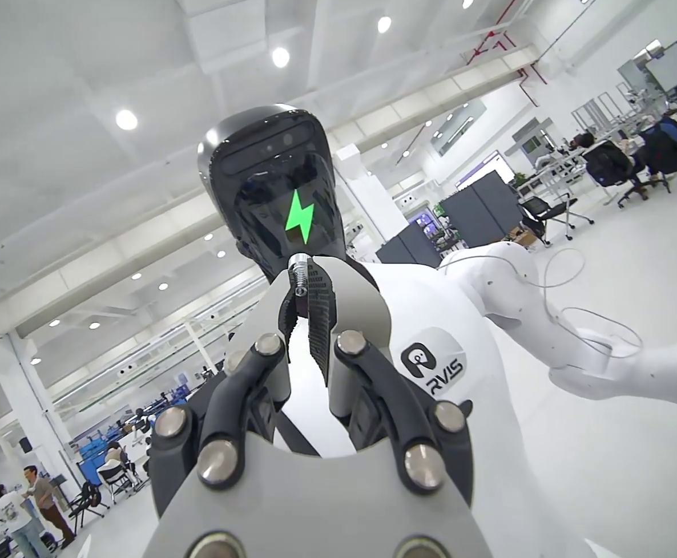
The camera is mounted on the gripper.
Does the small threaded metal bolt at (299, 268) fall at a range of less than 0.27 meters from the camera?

Yes

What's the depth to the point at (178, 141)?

3.86 meters

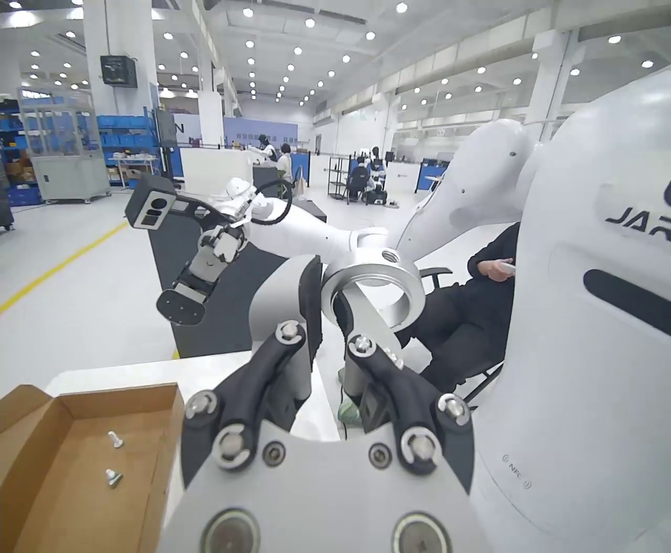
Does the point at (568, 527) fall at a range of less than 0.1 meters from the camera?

No

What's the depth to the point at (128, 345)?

1.60 meters

